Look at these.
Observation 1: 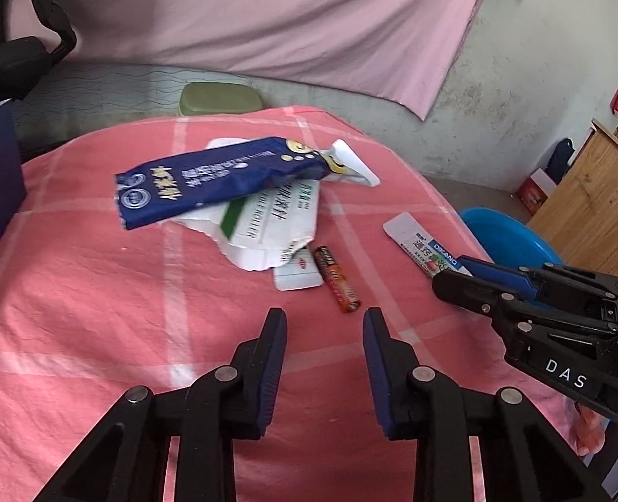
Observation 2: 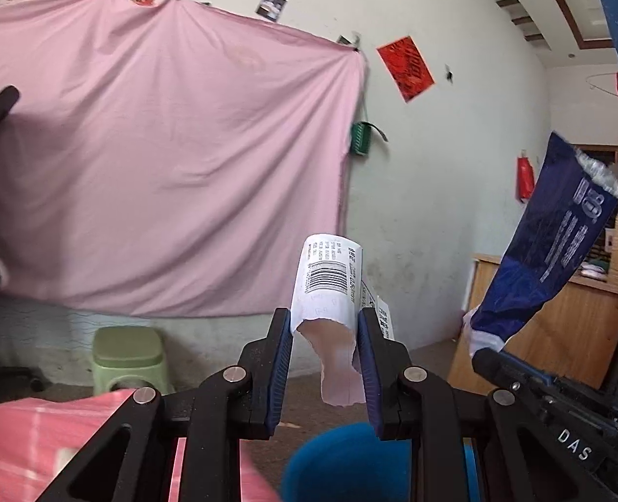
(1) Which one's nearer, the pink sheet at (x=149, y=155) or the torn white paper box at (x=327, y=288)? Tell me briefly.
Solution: The torn white paper box.
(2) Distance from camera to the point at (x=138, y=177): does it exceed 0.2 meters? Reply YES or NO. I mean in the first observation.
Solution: NO.
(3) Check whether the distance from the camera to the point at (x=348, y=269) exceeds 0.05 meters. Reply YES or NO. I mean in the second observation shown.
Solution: YES.
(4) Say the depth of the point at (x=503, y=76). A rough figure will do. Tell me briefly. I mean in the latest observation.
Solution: The camera is 1.88 meters from the point at (x=503, y=76).
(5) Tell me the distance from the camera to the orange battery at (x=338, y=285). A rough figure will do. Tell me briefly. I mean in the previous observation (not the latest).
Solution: Roughly 0.15 meters.
